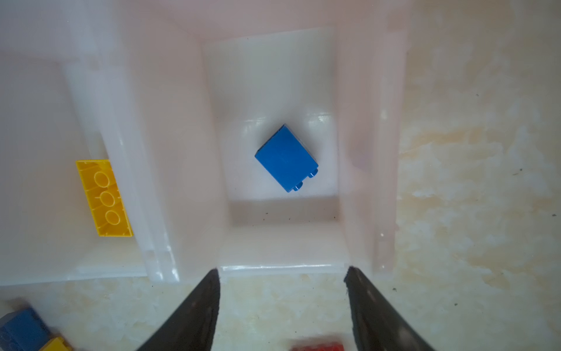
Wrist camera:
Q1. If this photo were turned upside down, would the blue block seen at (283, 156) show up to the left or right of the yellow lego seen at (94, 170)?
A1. left

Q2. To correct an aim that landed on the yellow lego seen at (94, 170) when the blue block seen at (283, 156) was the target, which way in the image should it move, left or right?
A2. right

